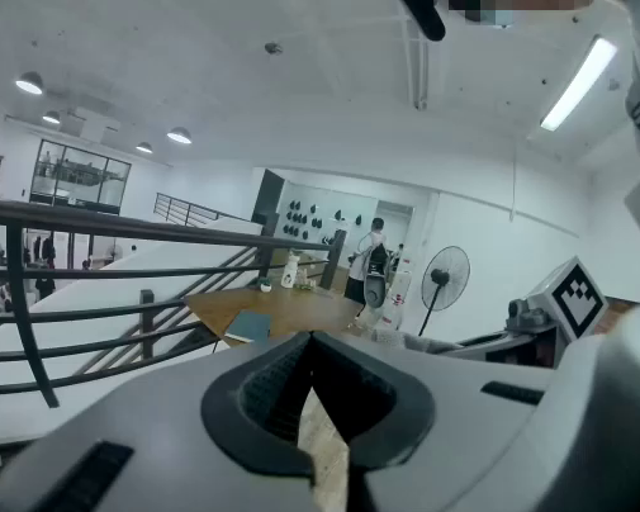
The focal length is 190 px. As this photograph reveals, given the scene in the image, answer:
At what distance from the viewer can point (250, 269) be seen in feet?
4.237

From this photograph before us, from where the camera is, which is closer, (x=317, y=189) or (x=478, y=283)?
(x=478, y=283)

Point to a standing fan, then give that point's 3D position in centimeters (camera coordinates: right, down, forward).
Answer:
(444,280), at (149.7, 31.6, 211.2)

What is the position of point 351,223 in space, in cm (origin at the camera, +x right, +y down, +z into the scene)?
(83.0, -83.8, 490.7)

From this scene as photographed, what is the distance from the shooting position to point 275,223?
3.612 meters

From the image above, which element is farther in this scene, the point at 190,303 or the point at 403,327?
the point at 403,327

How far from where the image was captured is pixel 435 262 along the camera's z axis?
219.3 centimetres

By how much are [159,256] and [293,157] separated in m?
2.686

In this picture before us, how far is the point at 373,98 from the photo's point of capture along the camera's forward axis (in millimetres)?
2618

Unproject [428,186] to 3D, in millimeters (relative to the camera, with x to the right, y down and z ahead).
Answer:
(1539, -944, 2398)

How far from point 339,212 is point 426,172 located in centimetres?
281.7

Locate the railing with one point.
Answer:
(58, 237)

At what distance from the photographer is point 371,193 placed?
457.5cm

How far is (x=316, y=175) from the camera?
4842 millimetres

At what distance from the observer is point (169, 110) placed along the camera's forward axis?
112.42 inches

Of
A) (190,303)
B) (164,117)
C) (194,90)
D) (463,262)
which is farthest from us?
(164,117)

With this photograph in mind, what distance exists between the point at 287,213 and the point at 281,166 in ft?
7.603

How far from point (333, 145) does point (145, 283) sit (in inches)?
134.40

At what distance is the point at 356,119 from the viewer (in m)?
2.741
